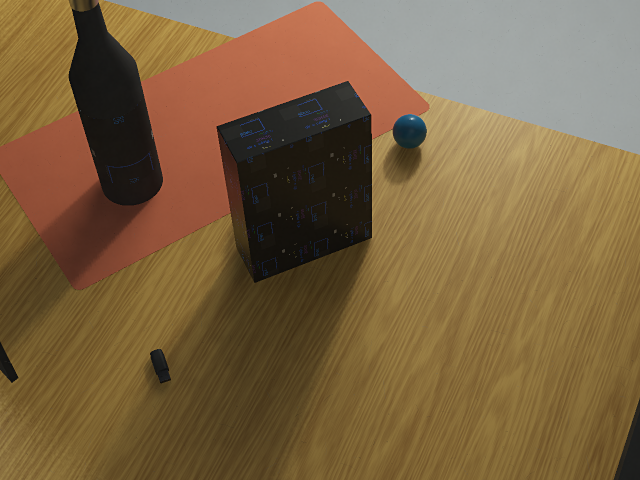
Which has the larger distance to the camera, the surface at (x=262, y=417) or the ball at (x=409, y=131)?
ball at (x=409, y=131)
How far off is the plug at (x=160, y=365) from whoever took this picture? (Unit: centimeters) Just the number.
117
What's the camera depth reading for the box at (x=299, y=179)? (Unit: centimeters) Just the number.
114
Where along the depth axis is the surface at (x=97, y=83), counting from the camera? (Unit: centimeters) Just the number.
117
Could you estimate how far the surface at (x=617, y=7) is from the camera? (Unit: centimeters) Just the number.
286
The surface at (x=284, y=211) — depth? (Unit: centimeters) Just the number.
117
